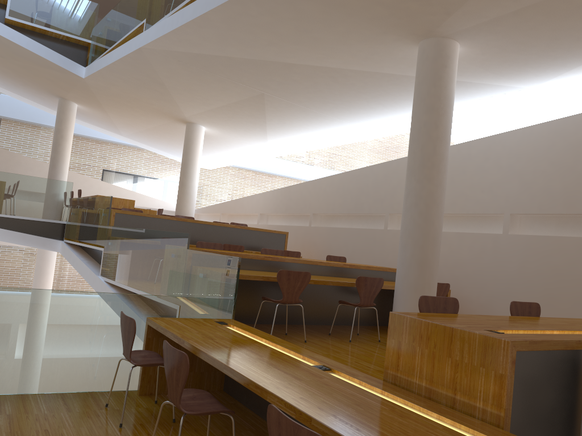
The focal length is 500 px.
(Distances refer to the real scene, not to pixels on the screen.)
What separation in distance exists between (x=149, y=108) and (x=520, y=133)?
7617 mm

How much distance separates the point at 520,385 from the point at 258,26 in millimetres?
4761

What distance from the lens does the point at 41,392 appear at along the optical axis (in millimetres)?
3732

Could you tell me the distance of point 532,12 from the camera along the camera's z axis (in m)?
4.52

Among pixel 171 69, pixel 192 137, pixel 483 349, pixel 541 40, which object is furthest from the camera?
pixel 192 137

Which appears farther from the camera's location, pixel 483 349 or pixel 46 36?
pixel 46 36

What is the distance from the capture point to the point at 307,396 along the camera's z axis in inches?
91.7

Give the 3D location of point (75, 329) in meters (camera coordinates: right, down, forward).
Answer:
(-1.64, 0.85, 3.84)

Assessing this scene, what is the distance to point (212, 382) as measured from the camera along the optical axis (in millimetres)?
4271

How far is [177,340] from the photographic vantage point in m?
3.39

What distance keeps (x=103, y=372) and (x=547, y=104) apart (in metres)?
5.83

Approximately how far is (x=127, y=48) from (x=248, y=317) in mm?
4731

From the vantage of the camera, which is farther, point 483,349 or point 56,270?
point 56,270

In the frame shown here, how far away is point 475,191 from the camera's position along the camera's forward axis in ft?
22.5

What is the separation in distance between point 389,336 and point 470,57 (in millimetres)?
4043

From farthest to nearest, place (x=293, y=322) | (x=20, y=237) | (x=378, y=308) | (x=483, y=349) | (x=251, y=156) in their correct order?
(x=251, y=156) → (x=20, y=237) → (x=378, y=308) → (x=293, y=322) → (x=483, y=349)

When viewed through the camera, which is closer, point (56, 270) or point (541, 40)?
point (541, 40)

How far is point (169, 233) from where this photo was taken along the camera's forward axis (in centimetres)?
577

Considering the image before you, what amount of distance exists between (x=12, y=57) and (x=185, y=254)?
7.40m

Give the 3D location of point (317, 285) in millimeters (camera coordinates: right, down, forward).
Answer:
(332, 829, 6202)

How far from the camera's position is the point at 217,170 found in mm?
14696

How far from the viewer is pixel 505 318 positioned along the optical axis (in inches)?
125

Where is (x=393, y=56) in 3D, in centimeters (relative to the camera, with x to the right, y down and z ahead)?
(122, -192, 600)
